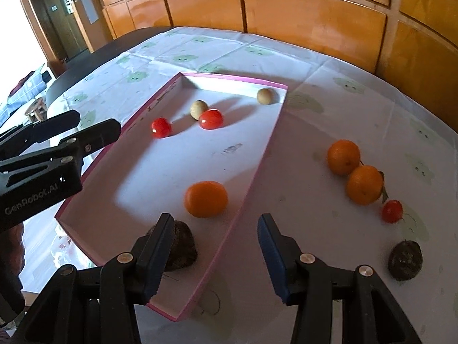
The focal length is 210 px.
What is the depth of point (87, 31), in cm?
141.7
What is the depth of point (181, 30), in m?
0.600
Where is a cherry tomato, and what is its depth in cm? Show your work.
Pixel: (211, 119)
Opposite edges: (199, 120), (223, 117)
Size in the image = √((223 - 199)² + (120 - 117)²) = 24 px
Real size ≈ 3.1 cm
Distance from the camera = focal length × real size / size in the image = 210 × 3.1 / 24 = 27.1 cm
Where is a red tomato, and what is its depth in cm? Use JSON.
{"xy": [160, 126], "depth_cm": 26.0}
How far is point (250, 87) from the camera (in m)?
0.291
